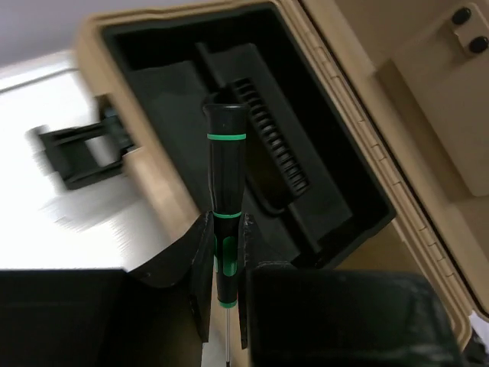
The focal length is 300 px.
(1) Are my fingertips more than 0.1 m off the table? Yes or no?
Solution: Yes.
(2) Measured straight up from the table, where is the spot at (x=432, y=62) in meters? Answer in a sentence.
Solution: It's 0.254 m up.
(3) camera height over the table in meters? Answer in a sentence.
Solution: It's 0.395 m up.
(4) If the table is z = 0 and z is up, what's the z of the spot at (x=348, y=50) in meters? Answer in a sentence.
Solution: Its height is 0.191 m.
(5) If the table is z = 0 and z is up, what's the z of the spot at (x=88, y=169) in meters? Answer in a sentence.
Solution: It's 0.135 m up.
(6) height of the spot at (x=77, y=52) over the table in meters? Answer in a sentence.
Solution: It's 0.172 m up.
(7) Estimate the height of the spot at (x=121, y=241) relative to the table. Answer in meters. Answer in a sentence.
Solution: Its height is 0.000 m.
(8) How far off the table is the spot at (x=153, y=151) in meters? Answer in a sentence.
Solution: It's 0.172 m up.
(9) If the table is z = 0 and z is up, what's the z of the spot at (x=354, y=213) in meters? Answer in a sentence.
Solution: It's 0.129 m up.
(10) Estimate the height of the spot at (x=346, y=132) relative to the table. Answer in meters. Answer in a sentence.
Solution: Its height is 0.170 m.
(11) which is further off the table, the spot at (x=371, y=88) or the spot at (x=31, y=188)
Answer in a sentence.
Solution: The spot at (x=371, y=88) is higher.
